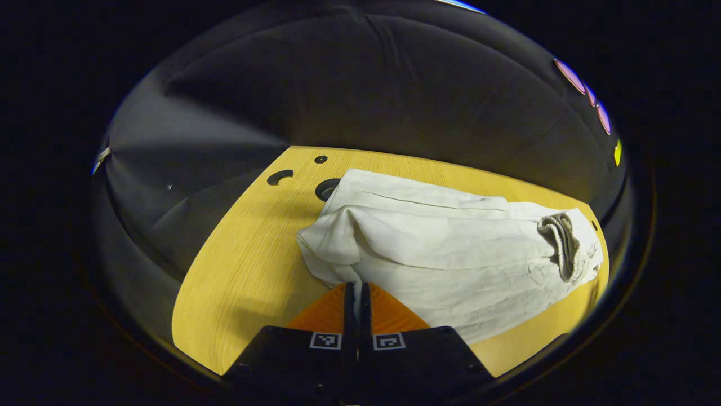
**Is the white trousers near column 450, row 247 out past 0.3 meters from the camera?**
No

**distance from camera to the point at column 465, row 206, in meters?**
Somewhere near 0.211 meters.

**Report the depth value at the point at column 351, row 280. [meters]**
0.138 meters.

**Which is further into the scene, the point at column 410, row 238 or the point at column 281, row 217?**
It's the point at column 281, row 217.

**Roughly how far is the point at column 351, row 280 from the white trousers near column 450, row 247 in the actual scene, in meters?**
Looks like 0.108 meters.

**For this image, determine the depth of the point at column 379, row 207. [meters]**
Roughly 0.205 meters from the viewpoint.

**From the viewpoint of this shot, is the point at column 267, row 227 under 0.13 meters away?**
No

